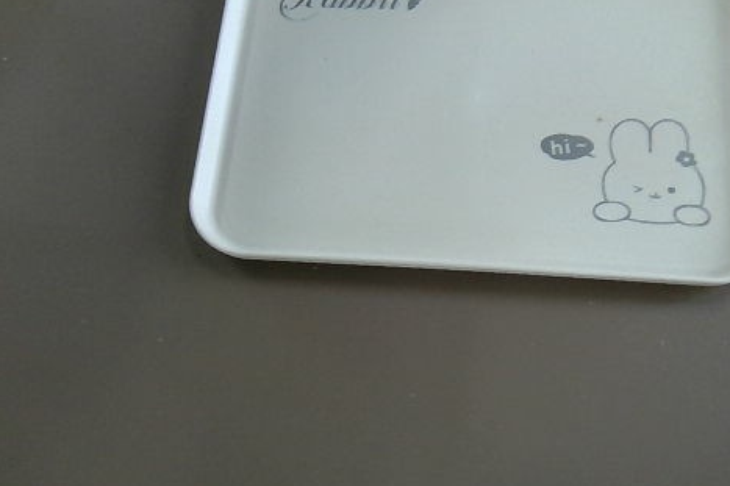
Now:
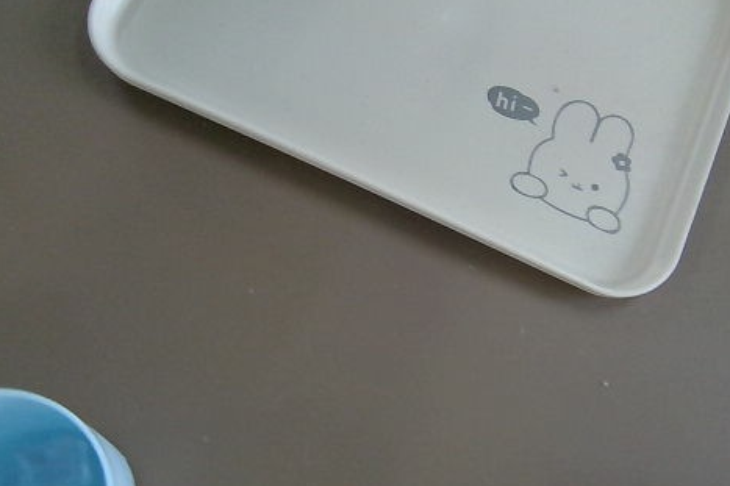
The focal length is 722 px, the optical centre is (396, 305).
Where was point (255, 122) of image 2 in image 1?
[356, 250]
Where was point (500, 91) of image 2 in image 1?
[552, 140]
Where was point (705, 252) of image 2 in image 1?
out of view
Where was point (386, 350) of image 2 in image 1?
[546, 404]
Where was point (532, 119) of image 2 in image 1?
[589, 153]
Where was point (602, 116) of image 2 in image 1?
[651, 125]
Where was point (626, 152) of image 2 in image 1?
[686, 148]
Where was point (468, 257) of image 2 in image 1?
[584, 294]
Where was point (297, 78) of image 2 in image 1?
[376, 199]
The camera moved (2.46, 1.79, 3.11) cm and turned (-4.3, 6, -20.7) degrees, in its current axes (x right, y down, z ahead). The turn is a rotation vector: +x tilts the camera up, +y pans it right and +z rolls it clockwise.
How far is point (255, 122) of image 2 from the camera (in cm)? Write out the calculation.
Same point in image 1: (356, 250)
Lens distortion: small
With the camera's turn undone = (356, 250) rotated by (4.3, -6, 20.7) degrees = (313, 171)
Disparity in x = 313 − 255 = 58 px
Pixels from centre = 313 − 396 = -83 px
Depth = (focal length × move right − pixels from centre × move ahead) ÷ disparity = (722 × 2.46 − (-83) × 3.11) ÷ 58 = (1776.12 − (-258.13)) ÷ 58 = 2034.25 ÷ 58 = 35.1 cm
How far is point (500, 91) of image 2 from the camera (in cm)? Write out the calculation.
Same point in image 1: (552, 140)
Lens distortion: small
With the camera's turn undone = (552, 140) rotated by (4.3, -6, 20.7) degrees = (535, 140)
Disparity in y = 140 − 91 = 49 px
Pixels from centre = 140 − 305 = -165 px
Depth = (focal length × move down − pixels from centre × move ahead) ÷ disparity = (722 × 1.79 − (-165) × 3.11) ÷ 49 = (1292.38 − (-513.15)) ÷ 49 = 1805.53 ÷ 49 = 36.8 cm
